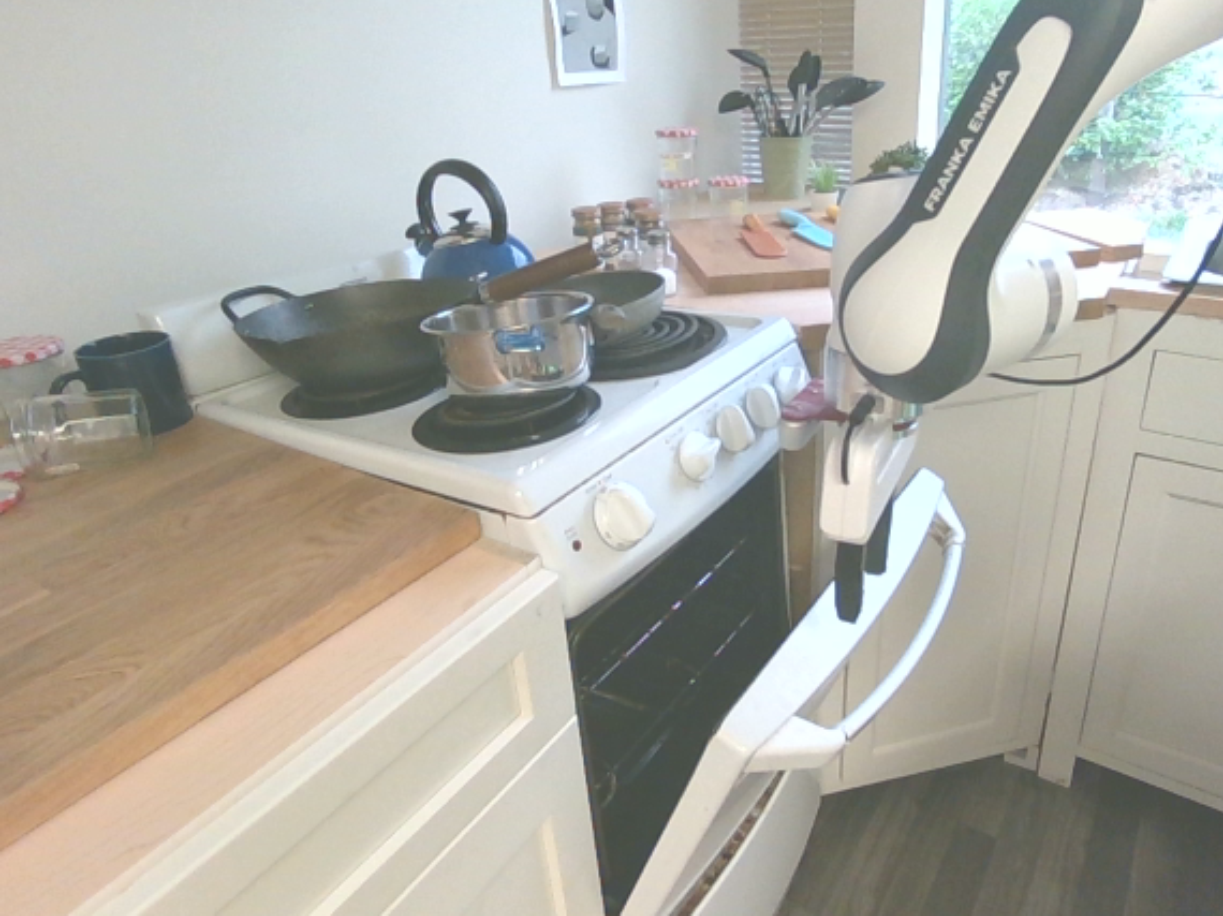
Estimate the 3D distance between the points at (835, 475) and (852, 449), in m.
0.02
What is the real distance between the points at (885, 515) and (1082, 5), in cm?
44.4
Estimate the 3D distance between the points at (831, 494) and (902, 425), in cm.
9.1
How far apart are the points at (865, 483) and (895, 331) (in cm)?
14.4
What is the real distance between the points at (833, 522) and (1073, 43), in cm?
33.8
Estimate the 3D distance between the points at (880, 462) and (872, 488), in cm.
3.7
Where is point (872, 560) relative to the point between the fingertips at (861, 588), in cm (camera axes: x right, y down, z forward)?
1.6, -1.8, 3.3
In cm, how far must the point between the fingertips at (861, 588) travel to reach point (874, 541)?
4.8
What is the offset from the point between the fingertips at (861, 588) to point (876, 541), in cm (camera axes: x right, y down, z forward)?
1.9, -3.7, 2.5
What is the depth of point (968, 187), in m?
0.46
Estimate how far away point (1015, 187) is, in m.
0.45
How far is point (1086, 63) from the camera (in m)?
0.42
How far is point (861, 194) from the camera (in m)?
0.60
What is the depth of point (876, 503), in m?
0.64
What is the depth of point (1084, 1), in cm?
41.5
